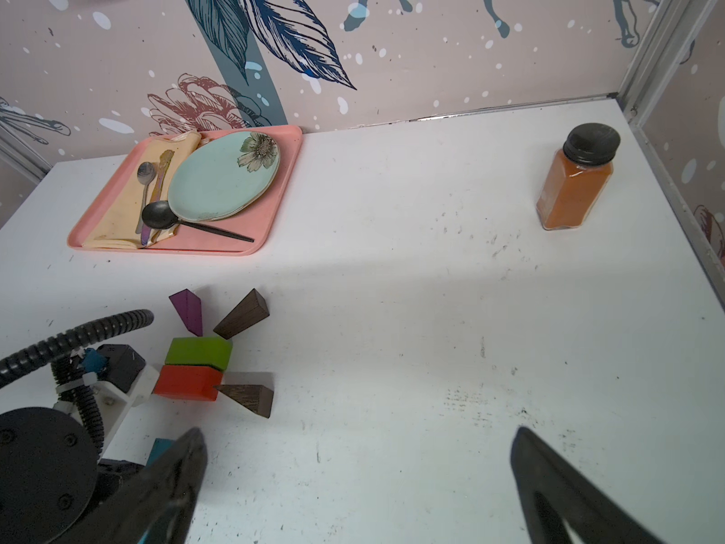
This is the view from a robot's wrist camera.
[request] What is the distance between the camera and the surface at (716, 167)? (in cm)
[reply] 36.0 centimeters or so.
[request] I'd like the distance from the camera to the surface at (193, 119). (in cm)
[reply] Looks like 59.4 centimeters.
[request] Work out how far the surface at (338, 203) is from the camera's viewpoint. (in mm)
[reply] The depth is 456 millimeters.
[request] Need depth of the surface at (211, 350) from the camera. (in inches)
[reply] Roughly 13.4 inches.
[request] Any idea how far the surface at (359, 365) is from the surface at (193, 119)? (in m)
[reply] Somewhere around 0.563 meters.
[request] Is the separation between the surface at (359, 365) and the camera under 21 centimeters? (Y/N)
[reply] N
